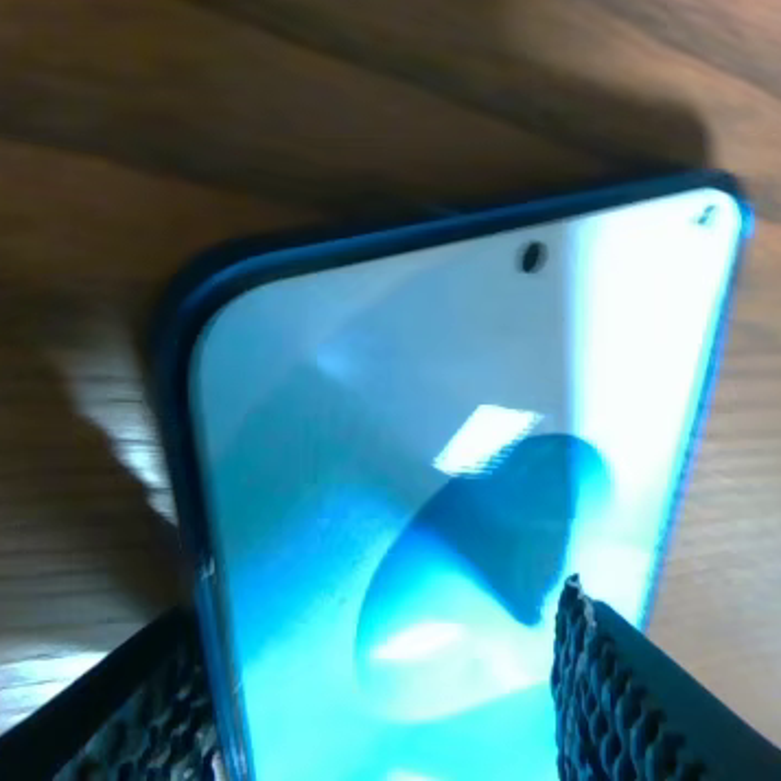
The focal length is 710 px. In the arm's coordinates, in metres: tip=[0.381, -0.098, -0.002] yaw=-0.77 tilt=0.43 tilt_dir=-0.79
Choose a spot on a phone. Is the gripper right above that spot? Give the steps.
Phone: at (434, 377)
Spot straight below the gripper: (386, 639)
Gap right in the image ≈ 0.004 m
Gap up in the image ≈ 0.040 m
Image right, in the arm's axes = (cos(yaw), sin(yaw)) = (cos(-0.77), sin(-0.77)) = (0.718, -0.696)
Image up, in the arm's axes = (-sin(yaw), cos(yaw)) = (0.696, 0.718)
Move = gap right · image right + gap up · image up = 0.004 · (0.718, -0.696) + 0.040 · (0.696, 0.718) = (0.031, 0.026) m
New position = tip + move = (0.381, -0.098) + (0.031, 0.026) = (0.412, -0.072) m
Distance to move = √(0.031² + 0.026²) = 0.040 m
Lined up (within 0.02 m)? 0.040 ≥ 0.02, so no
